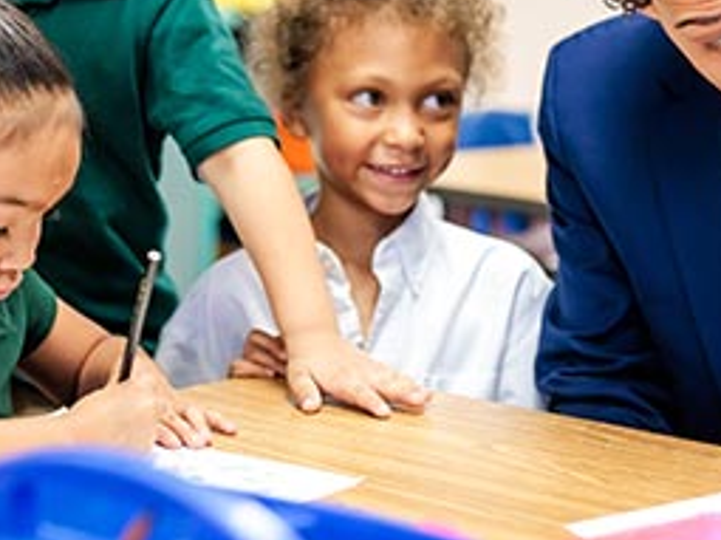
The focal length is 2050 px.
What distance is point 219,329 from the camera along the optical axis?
234cm

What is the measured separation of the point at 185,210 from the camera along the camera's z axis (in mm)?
3974

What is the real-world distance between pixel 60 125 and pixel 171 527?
68 centimetres

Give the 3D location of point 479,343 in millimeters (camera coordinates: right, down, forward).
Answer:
(135, 84, 2336)

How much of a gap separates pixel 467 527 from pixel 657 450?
287mm

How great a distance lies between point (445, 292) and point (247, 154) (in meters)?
0.36

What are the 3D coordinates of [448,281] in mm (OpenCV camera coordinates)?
(101, 13, 2368)

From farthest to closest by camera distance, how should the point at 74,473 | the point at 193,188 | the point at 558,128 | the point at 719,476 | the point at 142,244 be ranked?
the point at 193,188 > the point at 142,244 > the point at 558,128 > the point at 719,476 > the point at 74,473

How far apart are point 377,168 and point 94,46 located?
352 mm

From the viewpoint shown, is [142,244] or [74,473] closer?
[74,473]

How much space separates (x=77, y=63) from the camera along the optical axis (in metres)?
2.24

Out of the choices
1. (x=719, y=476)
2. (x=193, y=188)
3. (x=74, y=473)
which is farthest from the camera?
(x=193, y=188)

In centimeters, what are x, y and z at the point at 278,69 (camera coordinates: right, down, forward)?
(-10, -25, 256)

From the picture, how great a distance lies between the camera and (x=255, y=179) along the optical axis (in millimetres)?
2071

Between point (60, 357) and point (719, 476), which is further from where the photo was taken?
point (60, 357)

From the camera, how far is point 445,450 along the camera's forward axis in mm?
1640

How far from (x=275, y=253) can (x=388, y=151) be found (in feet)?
1.30

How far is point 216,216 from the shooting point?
403cm

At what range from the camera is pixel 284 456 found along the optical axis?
1.64m

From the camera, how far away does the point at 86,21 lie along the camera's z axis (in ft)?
7.32

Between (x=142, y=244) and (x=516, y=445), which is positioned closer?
(x=516, y=445)

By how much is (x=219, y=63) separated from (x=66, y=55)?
0.56ft

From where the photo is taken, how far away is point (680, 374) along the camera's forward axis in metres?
1.95
